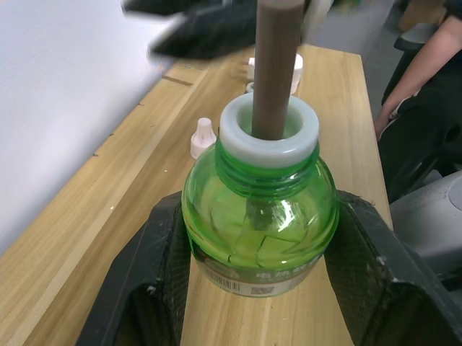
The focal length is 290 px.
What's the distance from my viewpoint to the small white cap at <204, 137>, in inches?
10.8 inches.

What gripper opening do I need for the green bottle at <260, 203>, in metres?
0.040 metres.

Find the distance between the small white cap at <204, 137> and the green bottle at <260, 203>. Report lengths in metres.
0.215 metres.

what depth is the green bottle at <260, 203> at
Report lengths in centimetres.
6.5 centimetres.

